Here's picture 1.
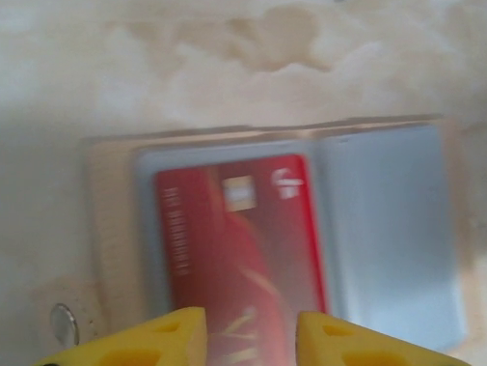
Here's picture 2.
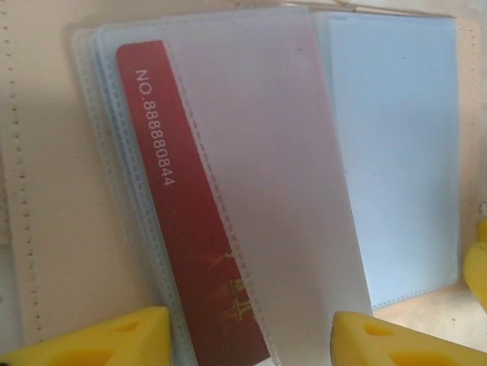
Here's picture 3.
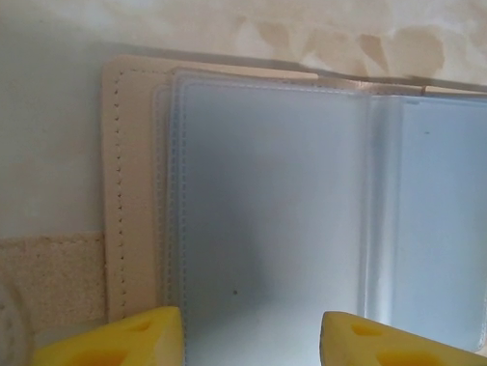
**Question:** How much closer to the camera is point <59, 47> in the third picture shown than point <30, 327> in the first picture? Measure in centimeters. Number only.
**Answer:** 2.2

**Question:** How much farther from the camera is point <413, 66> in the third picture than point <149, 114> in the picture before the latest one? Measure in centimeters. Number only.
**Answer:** 4.3

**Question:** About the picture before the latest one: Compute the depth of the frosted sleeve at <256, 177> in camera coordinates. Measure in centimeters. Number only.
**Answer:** 9.7

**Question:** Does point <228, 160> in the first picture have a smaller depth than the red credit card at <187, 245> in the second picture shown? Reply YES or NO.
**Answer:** NO

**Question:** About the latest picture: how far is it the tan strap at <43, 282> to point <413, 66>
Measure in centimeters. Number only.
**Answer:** 13.1

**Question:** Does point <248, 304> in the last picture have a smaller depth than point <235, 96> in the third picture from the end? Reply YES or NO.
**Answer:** YES

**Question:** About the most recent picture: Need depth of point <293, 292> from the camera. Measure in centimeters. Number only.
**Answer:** 10.8

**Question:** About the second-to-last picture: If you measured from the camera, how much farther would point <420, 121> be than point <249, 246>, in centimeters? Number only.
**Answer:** 3.4

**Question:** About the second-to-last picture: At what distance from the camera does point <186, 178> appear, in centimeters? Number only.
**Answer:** 9.1

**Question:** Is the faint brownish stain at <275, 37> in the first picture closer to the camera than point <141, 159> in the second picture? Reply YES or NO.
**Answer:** NO

